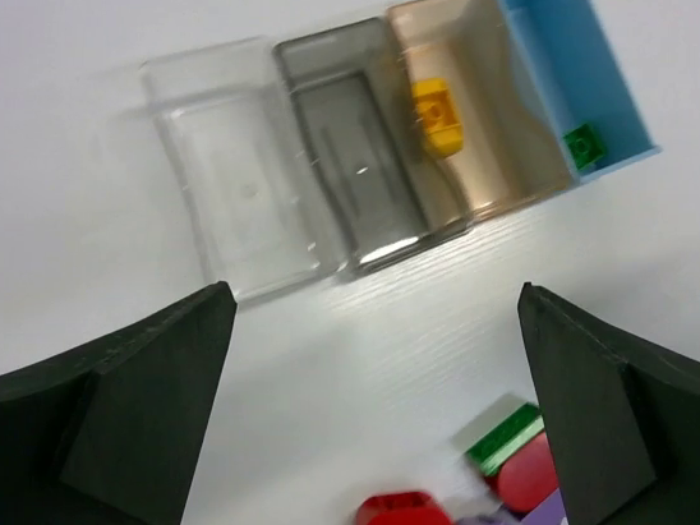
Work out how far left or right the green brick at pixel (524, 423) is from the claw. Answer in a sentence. The left/right displacement of the green brick at pixel (524, 423) relative to the tool tip is 99mm to the right.
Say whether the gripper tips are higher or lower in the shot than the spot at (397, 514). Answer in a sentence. In the shot, the gripper tips appear higher than the spot at (397, 514).
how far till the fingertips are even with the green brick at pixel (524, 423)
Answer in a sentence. The remaining forward travel before the fingers are even with the green brick at pixel (524, 423) is 43mm.
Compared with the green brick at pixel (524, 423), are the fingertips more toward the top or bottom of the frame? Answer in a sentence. The fingertips are closer to the top edge than the green brick at pixel (524, 423).
